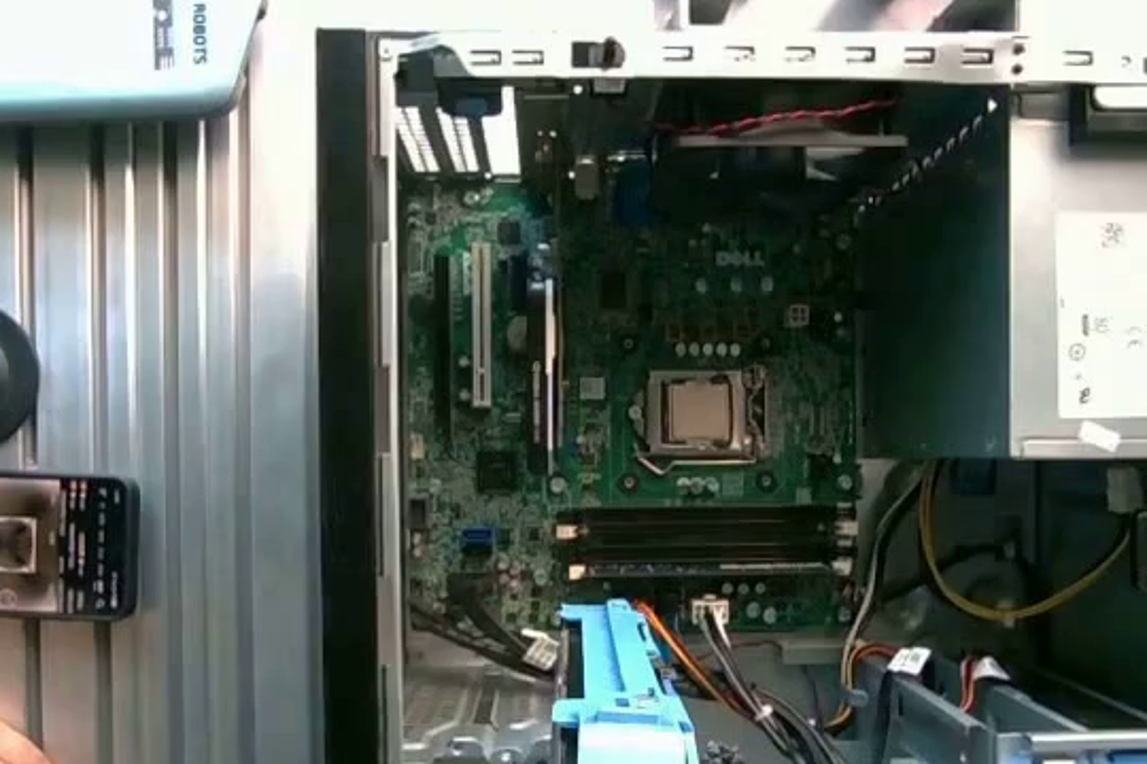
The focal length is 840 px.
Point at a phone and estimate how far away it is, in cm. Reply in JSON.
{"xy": [9, 544], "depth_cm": 45.2}
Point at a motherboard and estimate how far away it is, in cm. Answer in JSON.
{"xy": [634, 385], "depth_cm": 45.4}
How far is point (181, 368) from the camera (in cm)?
46.4
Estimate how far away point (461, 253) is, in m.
0.450
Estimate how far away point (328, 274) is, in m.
0.294
